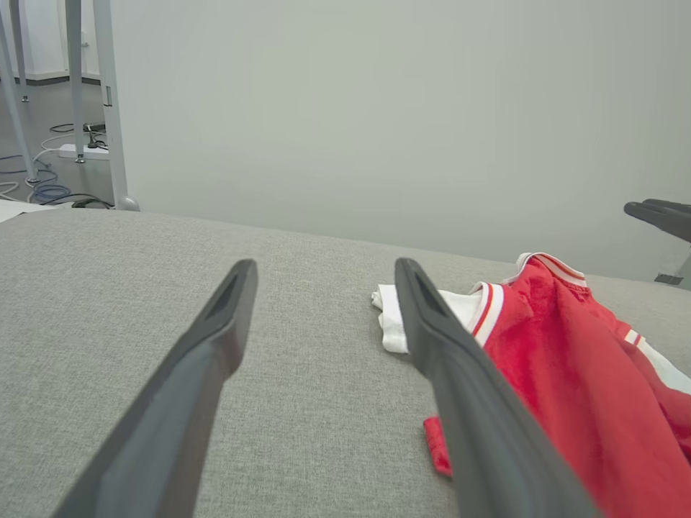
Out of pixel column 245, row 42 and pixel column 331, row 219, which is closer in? Pixel column 245, row 42
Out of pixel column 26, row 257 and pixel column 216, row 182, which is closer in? Pixel column 26, row 257
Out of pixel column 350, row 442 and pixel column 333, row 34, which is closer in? Pixel column 350, row 442
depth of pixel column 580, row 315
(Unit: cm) 29.0cm
